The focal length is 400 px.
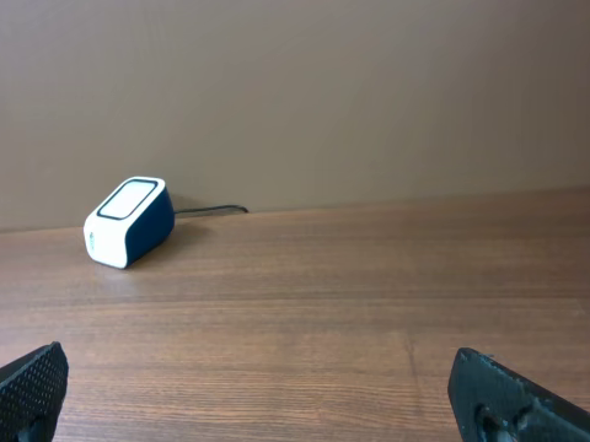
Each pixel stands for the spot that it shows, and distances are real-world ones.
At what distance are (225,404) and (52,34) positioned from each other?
1.789 feet

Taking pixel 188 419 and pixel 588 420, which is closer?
pixel 588 420

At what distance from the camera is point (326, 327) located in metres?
0.38

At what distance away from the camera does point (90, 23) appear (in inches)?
20.47

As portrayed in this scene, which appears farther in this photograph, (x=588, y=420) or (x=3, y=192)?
(x=3, y=192)

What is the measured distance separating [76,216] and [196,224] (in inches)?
9.13

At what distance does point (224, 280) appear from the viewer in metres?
0.47

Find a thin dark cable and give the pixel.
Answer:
(212, 208)

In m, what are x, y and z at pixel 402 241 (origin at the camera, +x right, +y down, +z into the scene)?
(0.132, 0.025, 0.511)

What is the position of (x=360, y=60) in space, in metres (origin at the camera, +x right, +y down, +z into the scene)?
(0.085, -0.210, 0.529)

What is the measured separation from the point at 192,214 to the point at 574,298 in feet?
1.67

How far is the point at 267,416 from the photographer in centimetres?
29.8

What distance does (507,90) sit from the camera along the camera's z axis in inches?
21.23

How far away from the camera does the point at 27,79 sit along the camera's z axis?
55.8 centimetres

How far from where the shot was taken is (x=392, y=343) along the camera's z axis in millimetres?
356

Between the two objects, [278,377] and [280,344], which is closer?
[278,377]

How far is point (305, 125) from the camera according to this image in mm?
574

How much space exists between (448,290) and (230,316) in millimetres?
222
